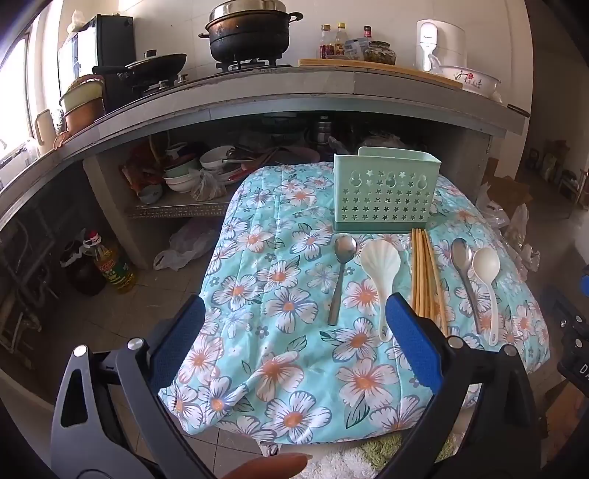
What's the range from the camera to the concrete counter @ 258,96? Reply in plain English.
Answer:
About 45.8 cm.
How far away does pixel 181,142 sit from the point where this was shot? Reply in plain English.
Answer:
106.9 cm.
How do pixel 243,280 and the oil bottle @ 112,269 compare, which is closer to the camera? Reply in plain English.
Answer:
That's pixel 243,280.
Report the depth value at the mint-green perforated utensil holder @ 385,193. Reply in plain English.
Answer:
Close to 35.6 cm.
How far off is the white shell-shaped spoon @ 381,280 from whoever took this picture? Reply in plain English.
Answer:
Looks like 31.5 cm.
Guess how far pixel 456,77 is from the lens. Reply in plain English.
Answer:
I'd say 41.5 cm.
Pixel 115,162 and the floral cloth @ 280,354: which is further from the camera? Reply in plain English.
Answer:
Pixel 115,162 is farther.
